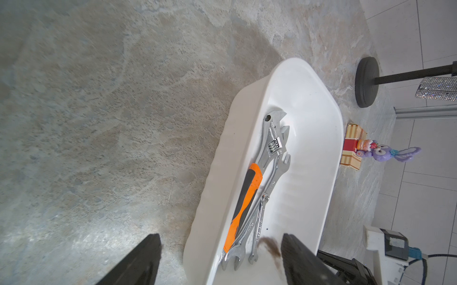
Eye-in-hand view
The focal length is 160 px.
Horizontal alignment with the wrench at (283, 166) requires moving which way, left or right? right
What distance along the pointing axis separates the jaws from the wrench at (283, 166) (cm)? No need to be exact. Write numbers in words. thirteen centimetres
